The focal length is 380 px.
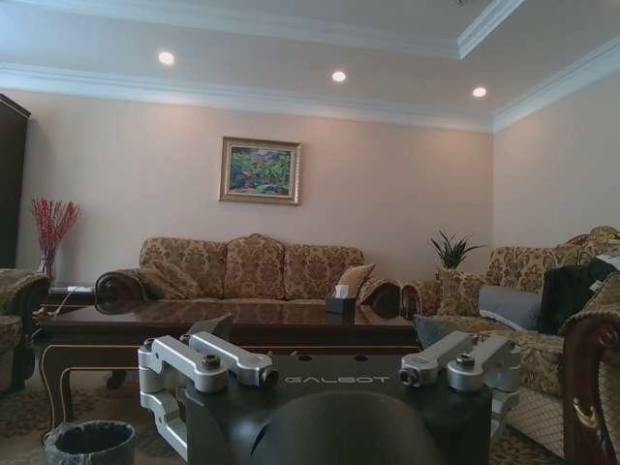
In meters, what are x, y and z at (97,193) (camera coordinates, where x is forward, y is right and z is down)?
(3.588, -1.981, -0.399)

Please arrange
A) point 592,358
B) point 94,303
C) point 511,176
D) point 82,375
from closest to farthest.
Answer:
point 592,358 < point 82,375 < point 94,303 < point 511,176

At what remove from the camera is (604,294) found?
1.49 m

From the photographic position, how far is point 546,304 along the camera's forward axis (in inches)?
76.97

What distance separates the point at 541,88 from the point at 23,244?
5050 millimetres

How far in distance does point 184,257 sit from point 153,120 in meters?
1.43

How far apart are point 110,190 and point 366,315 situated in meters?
2.81

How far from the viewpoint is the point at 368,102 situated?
13.189 ft

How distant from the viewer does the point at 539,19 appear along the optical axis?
8.697ft

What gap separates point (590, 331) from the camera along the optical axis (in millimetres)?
1374

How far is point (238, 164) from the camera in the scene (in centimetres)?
380.7

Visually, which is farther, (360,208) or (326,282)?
(360,208)

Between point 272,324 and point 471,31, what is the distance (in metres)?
2.79

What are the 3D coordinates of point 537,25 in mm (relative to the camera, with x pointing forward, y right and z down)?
(2714, 1673, -1515)

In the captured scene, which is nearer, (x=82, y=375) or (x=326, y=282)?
(x=82, y=375)

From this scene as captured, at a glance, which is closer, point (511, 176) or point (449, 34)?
point (449, 34)

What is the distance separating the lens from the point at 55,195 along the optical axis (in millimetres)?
3524

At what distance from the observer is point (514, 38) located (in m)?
2.87

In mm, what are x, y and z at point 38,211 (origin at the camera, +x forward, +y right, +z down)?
(3274, -2328, -205)

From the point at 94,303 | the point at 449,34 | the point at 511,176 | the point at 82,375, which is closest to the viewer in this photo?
the point at 82,375

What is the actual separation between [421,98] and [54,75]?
11.863 ft

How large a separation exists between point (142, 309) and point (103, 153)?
2248mm

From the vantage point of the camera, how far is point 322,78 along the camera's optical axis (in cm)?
361.5
